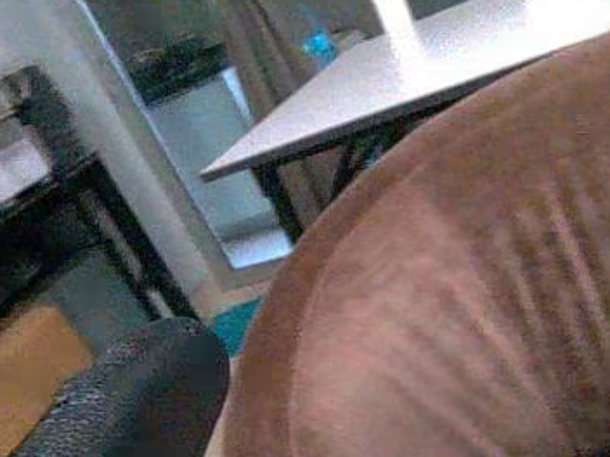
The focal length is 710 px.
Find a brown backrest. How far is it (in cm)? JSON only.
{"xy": [458, 341], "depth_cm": 63.9}
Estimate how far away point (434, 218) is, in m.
0.659
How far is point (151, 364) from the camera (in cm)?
8.0
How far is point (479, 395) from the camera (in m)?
0.643
